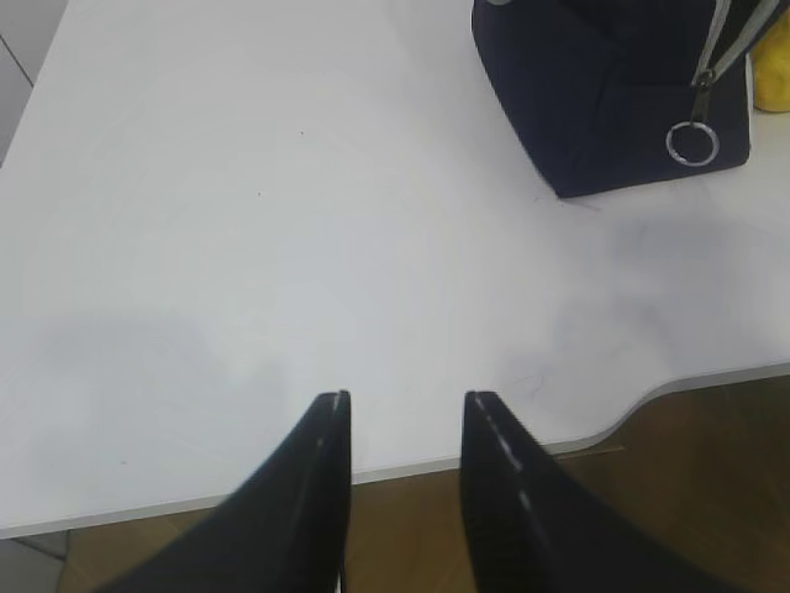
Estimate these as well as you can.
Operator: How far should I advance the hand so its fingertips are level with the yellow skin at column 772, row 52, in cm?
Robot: 33 centimetres.
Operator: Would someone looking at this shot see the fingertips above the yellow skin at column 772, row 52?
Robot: No.
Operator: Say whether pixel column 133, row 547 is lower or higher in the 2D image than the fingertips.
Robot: Lower.
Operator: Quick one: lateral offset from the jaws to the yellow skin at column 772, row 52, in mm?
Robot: 241 millimetres right.
